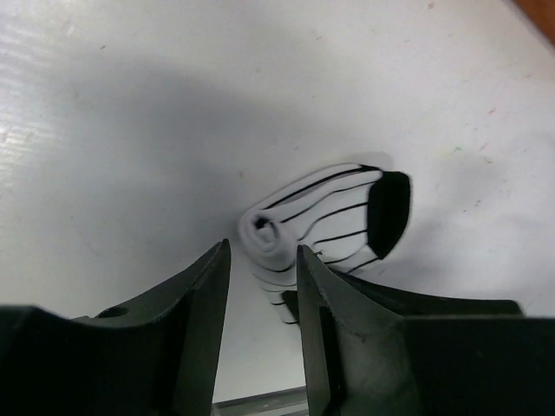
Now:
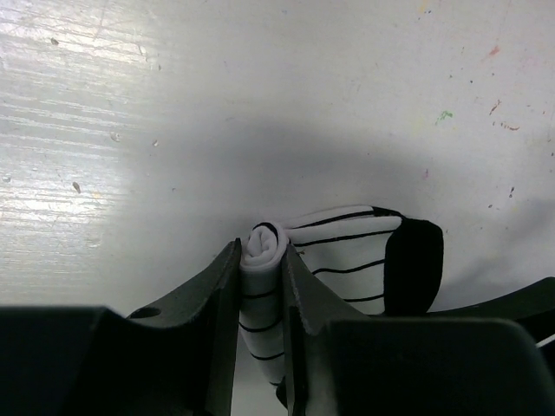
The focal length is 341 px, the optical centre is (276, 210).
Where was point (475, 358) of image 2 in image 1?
on the gripper
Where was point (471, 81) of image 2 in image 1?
[475, 129]
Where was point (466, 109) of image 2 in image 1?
[468, 147]
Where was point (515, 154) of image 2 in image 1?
[485, 179]
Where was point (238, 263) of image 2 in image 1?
on the gripper
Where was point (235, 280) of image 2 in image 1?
on the gripper
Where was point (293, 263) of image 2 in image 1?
on the gripper
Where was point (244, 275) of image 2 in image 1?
on the gripper
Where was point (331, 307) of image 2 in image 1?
on the gripper
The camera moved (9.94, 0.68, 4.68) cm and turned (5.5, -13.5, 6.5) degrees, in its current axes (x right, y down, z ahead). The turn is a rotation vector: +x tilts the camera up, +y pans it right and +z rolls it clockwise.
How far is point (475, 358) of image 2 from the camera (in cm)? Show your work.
Match in image 1: it moves with the camera, so can't triangulate
Depth by eye ≈ 3.2 cm
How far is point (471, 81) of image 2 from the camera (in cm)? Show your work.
Match in image 1: (475, 129)
Lens distortion: small
Without the rotation = (475, 129) rotated by (-5.5, 13.5, -6.5) degrees = (584, 121)
Shift in x = 584 - 471 = 113 px
Pixels from centre = 584 - 276 = 308 px
Depth = (focal length * move right - pixels from centre * move ahead) / shift = (341 * 9.94 - 308 * 4.68) / 113 = (3389.54 - 1441.44) / 113 = 1948.1 / 113 = 17.2 cm
